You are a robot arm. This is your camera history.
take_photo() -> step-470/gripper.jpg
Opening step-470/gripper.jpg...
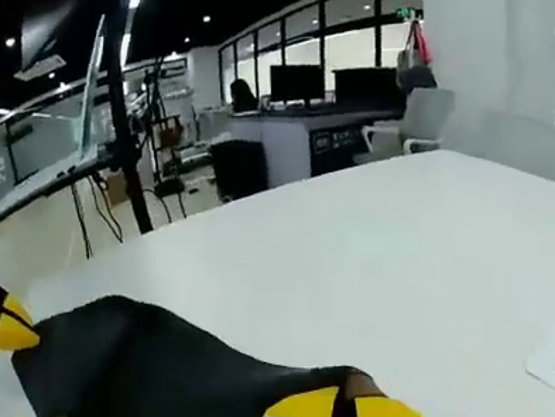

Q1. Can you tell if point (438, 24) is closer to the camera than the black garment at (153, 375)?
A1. nope

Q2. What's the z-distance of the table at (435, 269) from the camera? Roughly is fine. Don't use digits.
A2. twenty-six centimetres

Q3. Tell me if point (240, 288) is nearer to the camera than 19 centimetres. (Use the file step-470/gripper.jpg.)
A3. nope

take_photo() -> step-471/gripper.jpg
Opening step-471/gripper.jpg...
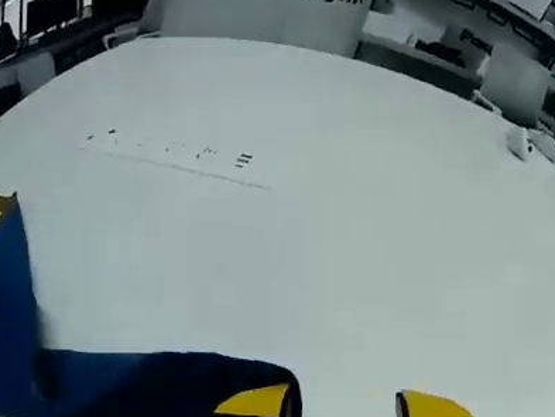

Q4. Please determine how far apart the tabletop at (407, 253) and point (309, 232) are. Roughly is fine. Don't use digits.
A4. nine centimetres

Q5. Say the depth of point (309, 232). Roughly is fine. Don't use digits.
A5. twenty-five centimetres

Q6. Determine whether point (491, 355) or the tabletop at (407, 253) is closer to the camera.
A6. point (491, 355)

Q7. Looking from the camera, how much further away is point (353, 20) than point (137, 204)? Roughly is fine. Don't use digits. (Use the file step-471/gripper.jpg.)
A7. one hundred sixty-nine centimetres

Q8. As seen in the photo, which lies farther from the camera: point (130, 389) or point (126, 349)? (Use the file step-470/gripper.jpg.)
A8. point (126, 349)

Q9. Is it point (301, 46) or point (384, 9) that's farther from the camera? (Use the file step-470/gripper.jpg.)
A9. point (301, 46)

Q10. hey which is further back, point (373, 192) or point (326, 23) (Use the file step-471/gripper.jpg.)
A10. point (326, 23)

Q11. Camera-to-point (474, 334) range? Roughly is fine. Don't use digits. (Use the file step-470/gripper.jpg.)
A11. seventeen centimetres

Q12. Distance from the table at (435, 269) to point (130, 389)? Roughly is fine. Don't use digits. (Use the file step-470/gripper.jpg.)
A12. twenty-eight centimetres

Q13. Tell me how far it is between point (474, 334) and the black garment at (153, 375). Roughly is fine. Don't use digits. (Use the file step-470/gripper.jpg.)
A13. twenty-four centimetres

